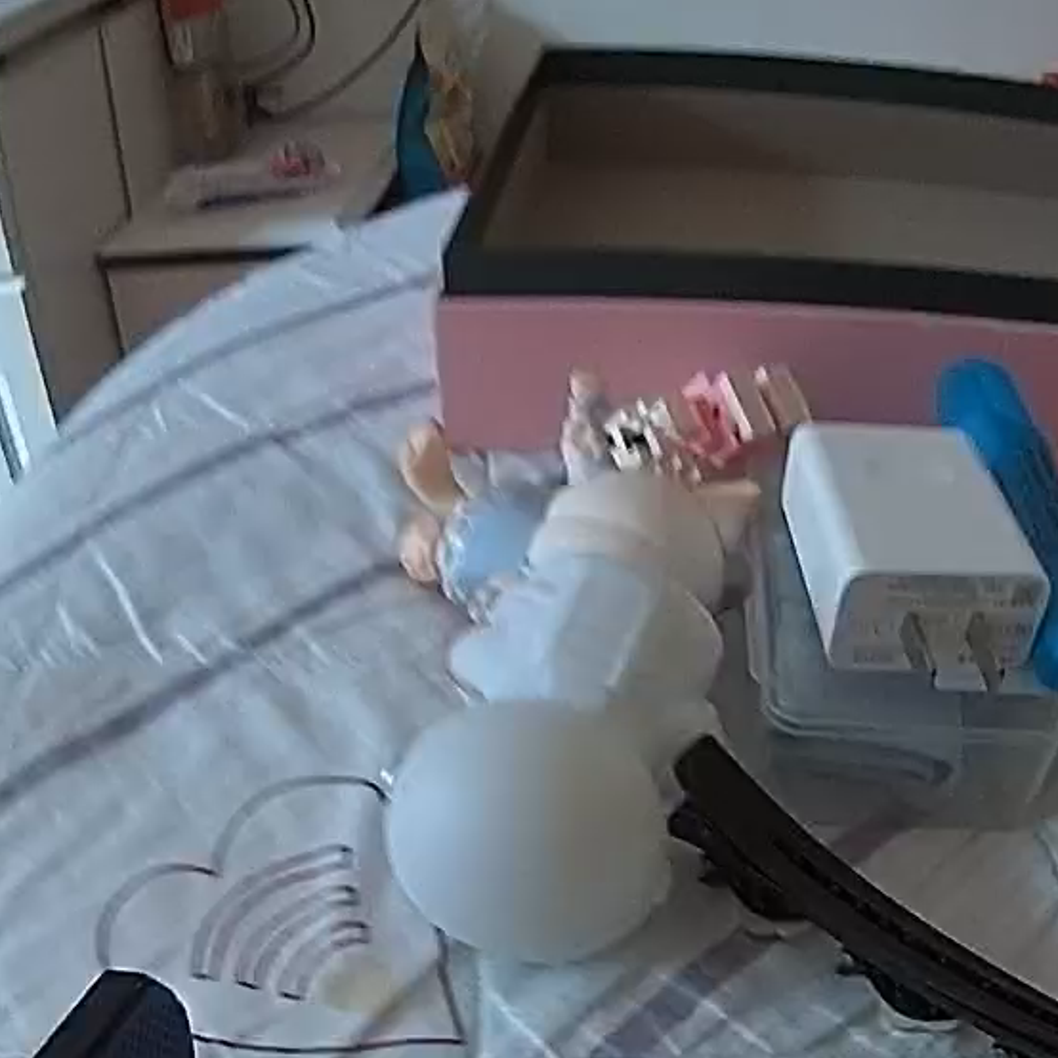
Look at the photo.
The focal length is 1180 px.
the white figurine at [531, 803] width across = 4.5 cm.
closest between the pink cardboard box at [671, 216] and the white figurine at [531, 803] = The white figurine.
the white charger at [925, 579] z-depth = 20.6 cm.
